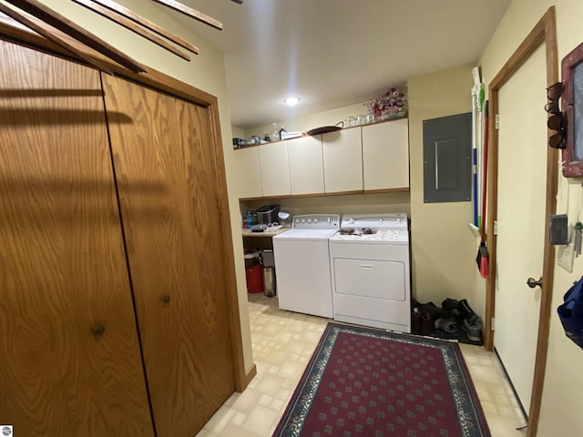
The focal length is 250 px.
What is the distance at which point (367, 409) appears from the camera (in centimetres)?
151

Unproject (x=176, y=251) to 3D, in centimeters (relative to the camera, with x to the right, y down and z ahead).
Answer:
(-61, 18, 132)

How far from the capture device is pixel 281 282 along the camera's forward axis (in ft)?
9.09

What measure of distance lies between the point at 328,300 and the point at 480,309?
1303 mm

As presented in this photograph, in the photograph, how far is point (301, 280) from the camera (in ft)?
8.67

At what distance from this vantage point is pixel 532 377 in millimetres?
1324

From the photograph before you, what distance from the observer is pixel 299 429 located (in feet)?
4.70

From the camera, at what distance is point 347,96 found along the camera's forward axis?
2.59 meters

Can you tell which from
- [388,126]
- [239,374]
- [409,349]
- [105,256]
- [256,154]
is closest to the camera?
[105,256]

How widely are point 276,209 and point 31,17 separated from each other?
290 cm

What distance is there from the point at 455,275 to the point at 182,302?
2.31 meters

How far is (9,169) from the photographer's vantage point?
78 cm

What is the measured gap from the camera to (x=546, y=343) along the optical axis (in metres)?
1.08

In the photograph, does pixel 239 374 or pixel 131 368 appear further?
pixel 239 374

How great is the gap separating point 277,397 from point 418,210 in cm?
194

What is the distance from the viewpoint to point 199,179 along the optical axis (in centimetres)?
145

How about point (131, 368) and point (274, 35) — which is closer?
point (131, 368)

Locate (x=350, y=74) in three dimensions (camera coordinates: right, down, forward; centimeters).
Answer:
(49, -120, 207)

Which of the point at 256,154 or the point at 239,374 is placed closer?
the point at 239,374

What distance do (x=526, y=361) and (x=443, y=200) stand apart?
1294 millimetres

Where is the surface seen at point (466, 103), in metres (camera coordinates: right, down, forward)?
(1.48, -0.97, 2.09)

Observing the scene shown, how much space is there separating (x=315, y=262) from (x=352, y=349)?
835 mm

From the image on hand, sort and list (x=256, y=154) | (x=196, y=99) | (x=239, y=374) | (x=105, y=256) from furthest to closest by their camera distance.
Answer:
(x=256, y=154) → (x=239, y=374) → (x=196, y=99) → (x=105, y=256)
